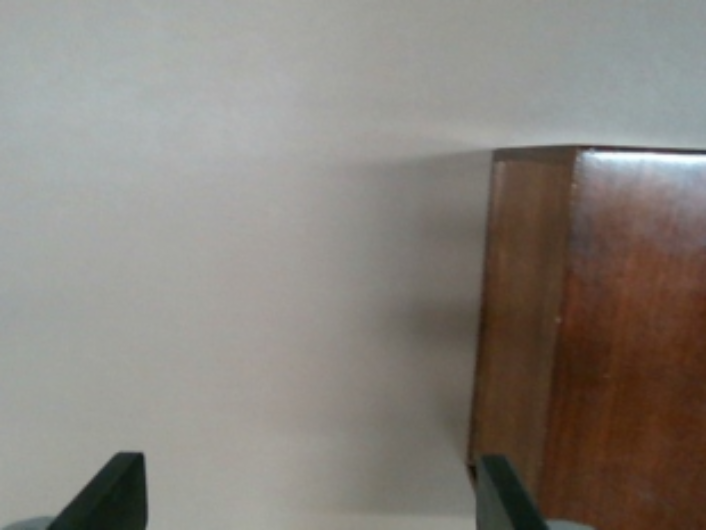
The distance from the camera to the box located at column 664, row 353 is 0.380m.
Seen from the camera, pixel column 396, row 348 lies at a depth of 0.599m.
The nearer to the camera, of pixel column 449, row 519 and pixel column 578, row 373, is pixel column 578, row 373.
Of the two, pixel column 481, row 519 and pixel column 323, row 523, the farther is pixel column 323, row 523.
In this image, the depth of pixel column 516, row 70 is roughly 0.549m.
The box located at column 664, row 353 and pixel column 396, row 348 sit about 0.276m from each other.
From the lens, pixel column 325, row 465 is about 0.624m away.
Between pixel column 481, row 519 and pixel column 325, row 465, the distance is 0.502m.
